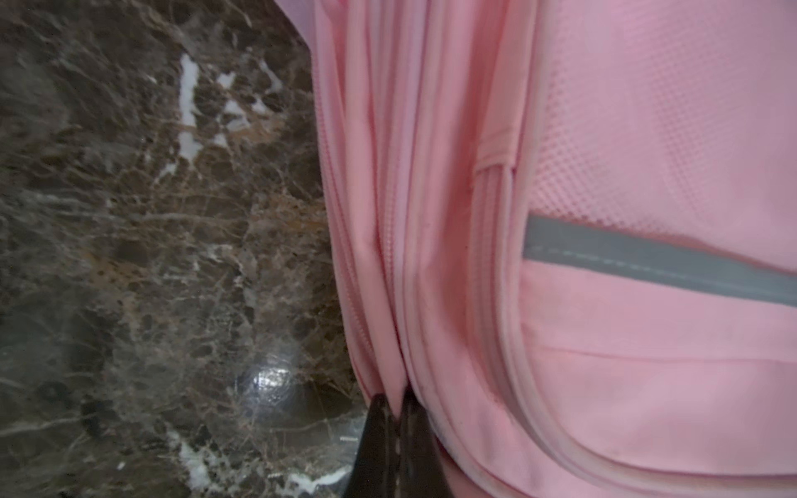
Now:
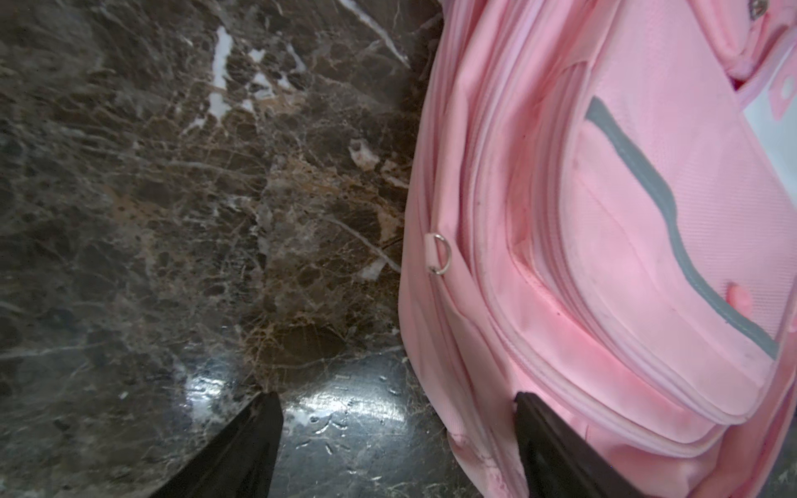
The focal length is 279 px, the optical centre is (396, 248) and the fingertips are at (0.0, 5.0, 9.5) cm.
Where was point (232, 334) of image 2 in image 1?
[224, 397]
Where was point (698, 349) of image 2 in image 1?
out of view
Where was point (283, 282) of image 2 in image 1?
[274, 336]
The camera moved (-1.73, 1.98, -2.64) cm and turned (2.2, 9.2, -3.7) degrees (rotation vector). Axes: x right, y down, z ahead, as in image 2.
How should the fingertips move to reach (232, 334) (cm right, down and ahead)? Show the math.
In image 1: (224, 397)
Lens distortion: small
Corrected for the turn = (224, 397) rotated by (-2.2, -9.2, 3.7) degrees = (138, 417)
Parallax in x = 138 - 232 = -94 px
Pixels from centre = 138 - 396 = -258 px
Depth = (focal length · move right - pixels from centre · move ahead) / parallax = (279 · (-1.73) - (-258) · (-2.64)) / (-94) = (-482.67 - 681.12) / (-94) = -1163.79 / (-94) = 12.4 cm
Right of the camera ≈ -7.3 cm
Down from the camera ≈ 3.6 cm
From the fingertips = (right, down, depth) - fingertips = (-7.3, 3.6, 12.4) - (0.0, 5.0, 9.5) = (-7.3, -1.4, 2.9) cm
Would closing now pinch that exact spot? no
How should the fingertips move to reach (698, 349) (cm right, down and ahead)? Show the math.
In image 1: out of view, so can't triangulate
Depth ≈ 13.6 cm
Right of the camera ≈ 14.8 cm
Down from the camera ≈ 4.6 cm
From the fingertips = (right, down, depth) - fingertips = (14.8, 4.6, 13.6) - (0.0, 5.0, 9.5) = (14.8, -0.4, 4.1) cm
Would closing now pinch that exact spot? no
